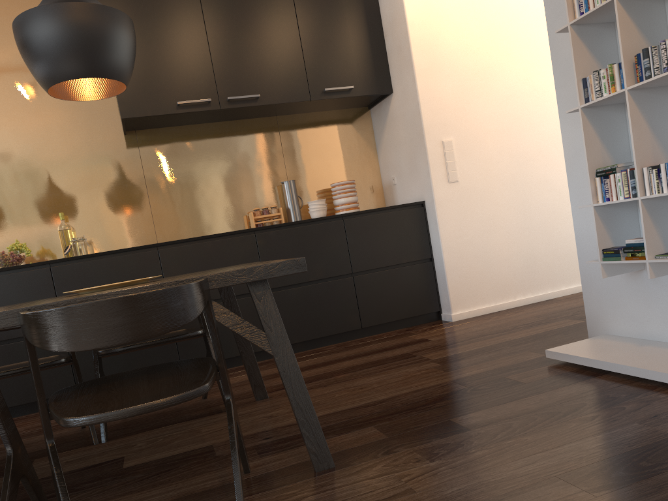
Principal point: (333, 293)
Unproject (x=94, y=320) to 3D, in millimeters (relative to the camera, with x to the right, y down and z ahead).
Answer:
(-565, 63, 1364)

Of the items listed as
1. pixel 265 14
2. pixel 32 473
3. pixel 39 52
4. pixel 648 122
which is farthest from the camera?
pixel 265 14

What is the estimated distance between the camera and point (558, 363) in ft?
8.51

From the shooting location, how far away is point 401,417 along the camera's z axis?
2220 mm

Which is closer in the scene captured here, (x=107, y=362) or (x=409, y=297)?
(x=107, y=362)

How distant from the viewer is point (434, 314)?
14.1ft

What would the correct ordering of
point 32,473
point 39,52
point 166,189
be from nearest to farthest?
point 32,473 → point 39,52 → point 166,189

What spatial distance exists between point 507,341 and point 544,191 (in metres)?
1.65

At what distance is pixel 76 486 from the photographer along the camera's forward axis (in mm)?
2085

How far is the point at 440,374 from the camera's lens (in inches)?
109

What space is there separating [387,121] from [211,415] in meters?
2.81

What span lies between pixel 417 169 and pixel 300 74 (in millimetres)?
1082

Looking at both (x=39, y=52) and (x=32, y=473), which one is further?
(x=39, y=52)

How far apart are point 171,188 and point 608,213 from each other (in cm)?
308

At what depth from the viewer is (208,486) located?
187cm

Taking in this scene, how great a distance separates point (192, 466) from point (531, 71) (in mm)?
3714

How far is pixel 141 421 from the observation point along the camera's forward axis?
2856mm

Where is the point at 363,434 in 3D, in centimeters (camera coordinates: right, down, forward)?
(11, 51, 211)

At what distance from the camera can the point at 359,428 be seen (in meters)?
2.18

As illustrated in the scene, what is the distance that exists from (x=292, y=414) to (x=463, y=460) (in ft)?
3.19

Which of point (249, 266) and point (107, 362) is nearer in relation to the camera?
point (249, 266)

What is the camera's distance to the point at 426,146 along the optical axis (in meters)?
4.03

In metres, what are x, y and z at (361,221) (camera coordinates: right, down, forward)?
(0.19, -0.51, 4.05)
